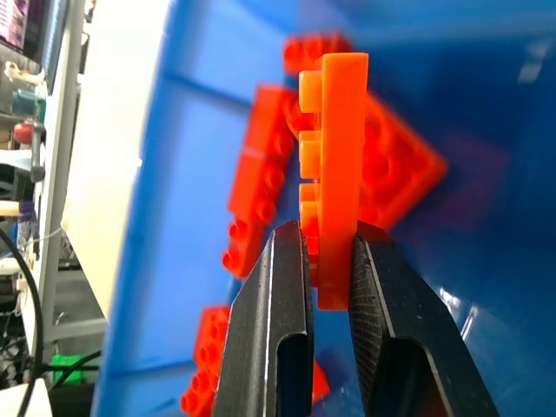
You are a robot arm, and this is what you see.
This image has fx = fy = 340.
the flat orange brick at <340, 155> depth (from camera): 3.1 in
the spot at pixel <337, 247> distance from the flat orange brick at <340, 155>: 0.9 in
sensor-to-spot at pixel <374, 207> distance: 4.4 in
